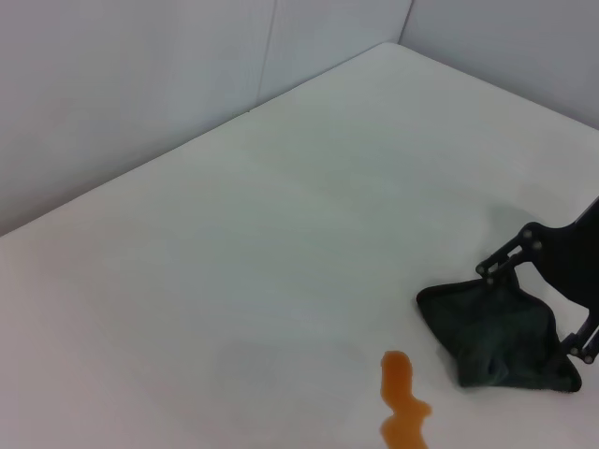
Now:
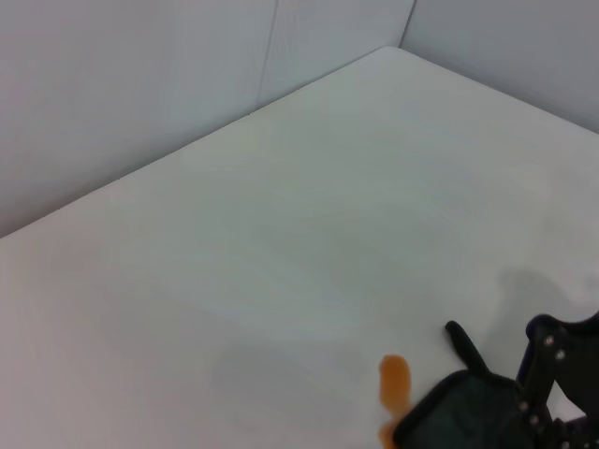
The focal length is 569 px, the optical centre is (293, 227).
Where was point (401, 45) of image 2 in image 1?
[400, 41]
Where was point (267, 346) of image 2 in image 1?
[268, 343]
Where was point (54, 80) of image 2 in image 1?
[53, 77]
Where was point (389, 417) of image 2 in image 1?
[392, 413]
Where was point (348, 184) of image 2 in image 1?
[348, 181]
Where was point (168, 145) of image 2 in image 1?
[168, 142]
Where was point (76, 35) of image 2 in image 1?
[74, 31]
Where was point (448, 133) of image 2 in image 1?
[448, 129]
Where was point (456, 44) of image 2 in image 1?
[455, 40]
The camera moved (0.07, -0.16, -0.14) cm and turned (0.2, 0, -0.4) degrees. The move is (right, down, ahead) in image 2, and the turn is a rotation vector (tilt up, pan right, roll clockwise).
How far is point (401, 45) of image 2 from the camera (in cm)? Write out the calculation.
Match in image 1: (400, 41)
Lens distortion: small
Corrected for the turn = (400, 41) rotated by (-0.2, 0, 0.4) degrees = (401, 44)
Shift in y = 44 − 45 = -1 px, too small to triangulate
Estimated depth ≈ 94.2 cm
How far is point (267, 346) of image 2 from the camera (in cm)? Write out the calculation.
Match in image 1: (268, 343)
Lens distortion: small
Corrected for the turn = (268, 343) rotated by (-0.2, 0, 0.4) degrees = (267, 345)
Shift in y = 345 − 346 = -1 px, too small to triangulate
Estimated depth ≈ 39.9 cm
